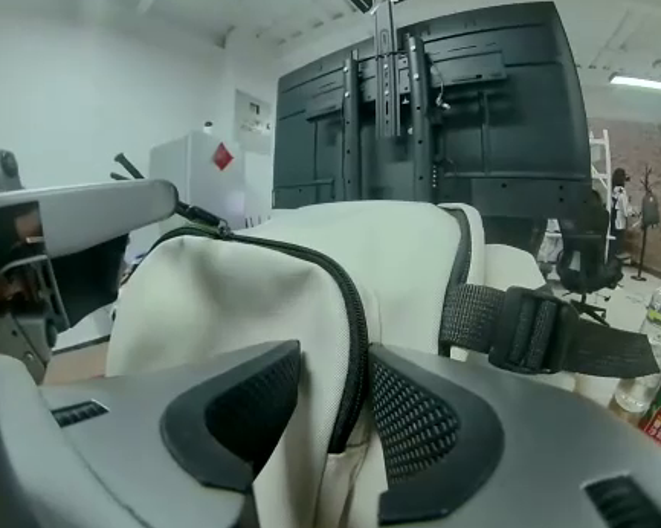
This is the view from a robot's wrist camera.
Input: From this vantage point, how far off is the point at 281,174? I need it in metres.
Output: 1.03 m
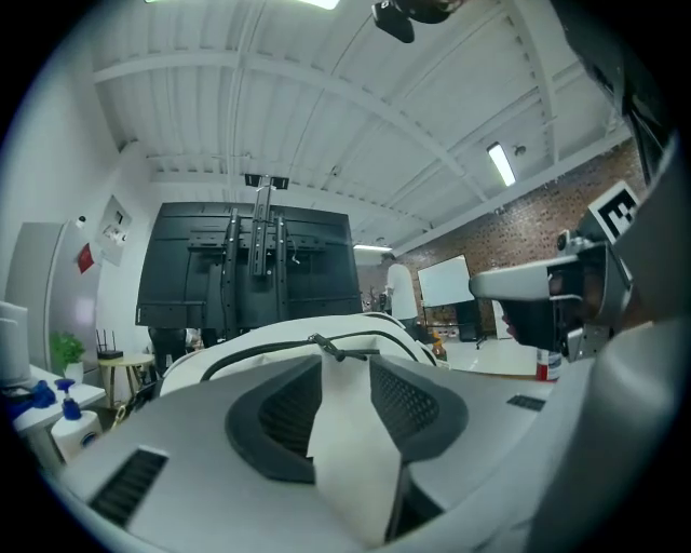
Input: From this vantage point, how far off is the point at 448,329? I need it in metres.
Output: 3.37 m
